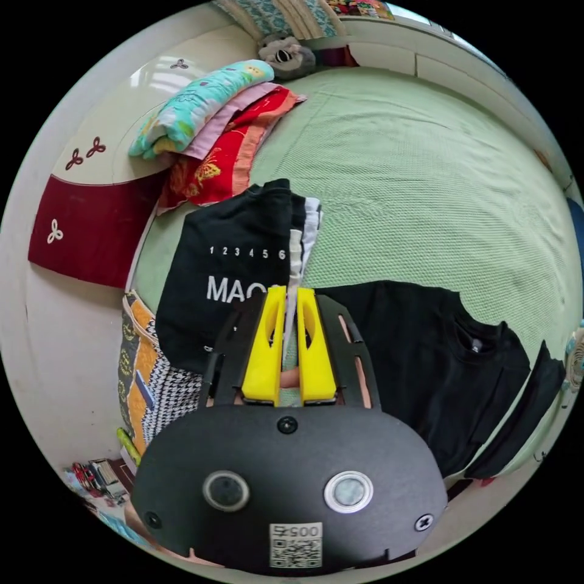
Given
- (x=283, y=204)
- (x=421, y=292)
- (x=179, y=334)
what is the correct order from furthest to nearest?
(x=179, y=334) → (x=421, y=292) → (x=283, y=204)

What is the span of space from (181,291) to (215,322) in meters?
0.107

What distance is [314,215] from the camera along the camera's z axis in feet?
1.081

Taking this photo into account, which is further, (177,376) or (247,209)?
(177,376)

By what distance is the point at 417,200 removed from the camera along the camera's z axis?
1.005 ft

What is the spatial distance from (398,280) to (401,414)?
0.297m

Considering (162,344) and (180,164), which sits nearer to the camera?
(162,344)

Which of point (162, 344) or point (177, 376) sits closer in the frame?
point (162, 344)

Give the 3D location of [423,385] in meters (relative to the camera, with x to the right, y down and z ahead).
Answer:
(0.279, 0.192, 0.268)

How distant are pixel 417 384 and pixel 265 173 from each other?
0.714 metres

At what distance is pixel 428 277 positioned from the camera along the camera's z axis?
0.291 meters

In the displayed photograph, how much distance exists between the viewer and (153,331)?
21.21 inches

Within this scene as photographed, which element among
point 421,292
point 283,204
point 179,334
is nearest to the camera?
point 283,204

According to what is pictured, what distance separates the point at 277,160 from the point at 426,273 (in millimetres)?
549

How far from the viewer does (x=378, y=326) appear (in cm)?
31.6

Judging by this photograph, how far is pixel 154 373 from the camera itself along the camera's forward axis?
1.742 feet

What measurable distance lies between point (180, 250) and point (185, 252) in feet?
0.059

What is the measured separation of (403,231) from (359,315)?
0.212 meters

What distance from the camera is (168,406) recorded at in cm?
55.3

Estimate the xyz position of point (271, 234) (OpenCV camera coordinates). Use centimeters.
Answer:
(-3.6, -9.9, 26.2)

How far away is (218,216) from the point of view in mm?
319

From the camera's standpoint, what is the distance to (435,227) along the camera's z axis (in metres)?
0.289

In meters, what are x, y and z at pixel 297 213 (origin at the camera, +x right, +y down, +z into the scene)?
(0.009, -0.158, 0.307)
